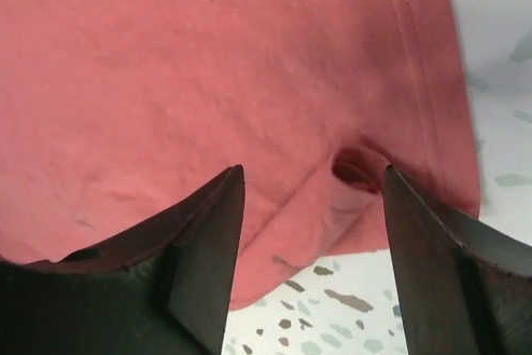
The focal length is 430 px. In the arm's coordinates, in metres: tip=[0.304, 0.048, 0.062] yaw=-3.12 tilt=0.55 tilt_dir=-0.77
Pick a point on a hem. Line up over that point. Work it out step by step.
Hem: at (414, 43)
Spot straight below the gripper: (360, 114)
Gap right in the image ≈ 0.021 m
Gap up in the image ≈ 0.037 m
Image right, in the arm's axes = (cos(yaw), sin(yaw)) = (cos(-3.12), sin(-3.12)) = (-1.000, -0.022)
Image up, in the arm's axes = (-sin(yaw), cos(yaw)) = (0.022, -1.000)
Move = gap right × image right + gap up × image up = 0.021 × (-1.000, -0.022) + 0.037 × (0.022, -1.000) = (-0.020, -0.037) m
Target = tip + move = (0.304, 0.048) + (-0.020, -0.037) = (0.284, 0.011) m
Distance to move = √((-0.020)² + (-0.037)²) = 0.042 m
Already lined up (within 0.02 m)? 0.042 ≥ 0.02, so no
